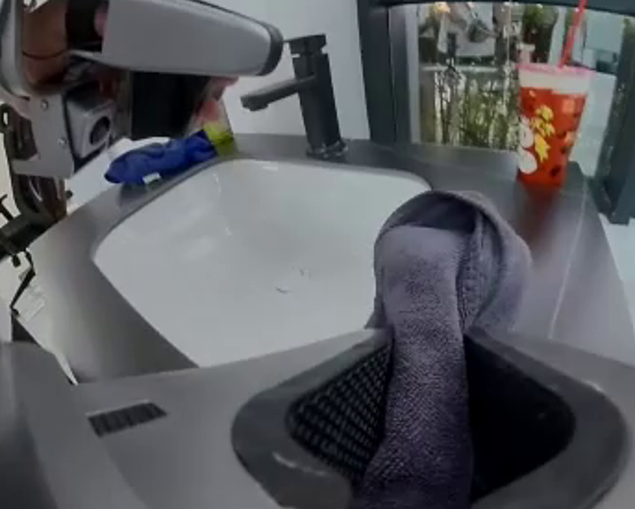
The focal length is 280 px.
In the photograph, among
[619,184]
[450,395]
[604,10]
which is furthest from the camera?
[619,184]

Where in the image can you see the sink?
[258,245]

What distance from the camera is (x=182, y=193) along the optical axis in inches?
18.91

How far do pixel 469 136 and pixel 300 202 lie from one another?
73.1 centimetres

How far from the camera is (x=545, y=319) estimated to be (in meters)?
0.151

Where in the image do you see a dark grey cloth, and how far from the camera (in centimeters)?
(437, 326), 9.7 centimeters

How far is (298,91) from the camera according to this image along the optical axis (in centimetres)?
35.1

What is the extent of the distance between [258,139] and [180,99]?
0.452 metres

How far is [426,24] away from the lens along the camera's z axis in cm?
62.2

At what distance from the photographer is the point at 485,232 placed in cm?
10.1

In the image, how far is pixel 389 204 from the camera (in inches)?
13.61

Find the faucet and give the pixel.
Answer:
(311,93)

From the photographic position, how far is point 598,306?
5.35 inches

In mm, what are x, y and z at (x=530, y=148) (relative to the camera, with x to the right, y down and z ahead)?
(227, -112, 229)

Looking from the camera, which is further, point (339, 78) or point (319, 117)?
point (339, 78)

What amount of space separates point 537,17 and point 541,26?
29 mm

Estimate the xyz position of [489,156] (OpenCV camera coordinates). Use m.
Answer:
(0.234, -0.134, 0.320)

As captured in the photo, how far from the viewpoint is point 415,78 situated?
775mm

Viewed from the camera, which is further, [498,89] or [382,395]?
[498,89]

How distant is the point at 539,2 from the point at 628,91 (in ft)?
1.150
